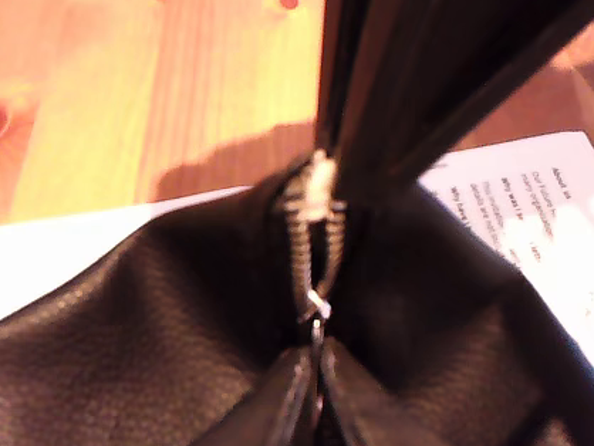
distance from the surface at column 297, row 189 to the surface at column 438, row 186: 16.3cm.
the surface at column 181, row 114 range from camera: 28.1cm.
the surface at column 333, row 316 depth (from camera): 12.7cm.
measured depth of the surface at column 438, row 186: 26.2cm.
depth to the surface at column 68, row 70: 29.3cm.
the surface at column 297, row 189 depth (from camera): 11.0cm.
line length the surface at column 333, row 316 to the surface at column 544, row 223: 15.7cm.
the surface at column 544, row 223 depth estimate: 25.4cm.
